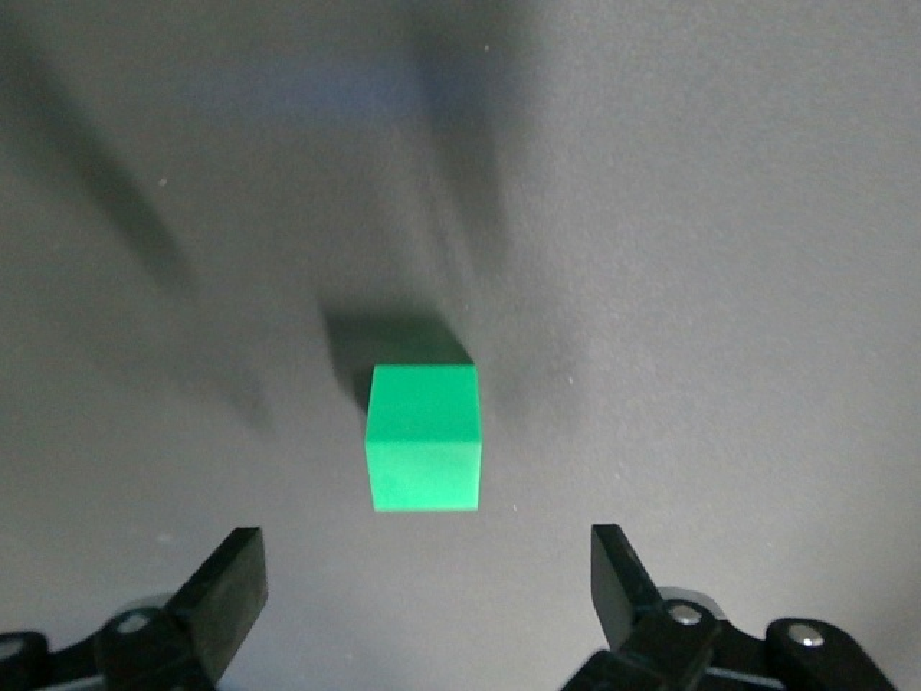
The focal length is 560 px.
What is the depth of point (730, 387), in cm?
20.2
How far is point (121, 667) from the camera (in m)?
0.092
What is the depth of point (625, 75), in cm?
13.2
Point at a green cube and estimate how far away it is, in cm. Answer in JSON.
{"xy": [423, 438], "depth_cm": 16.3}
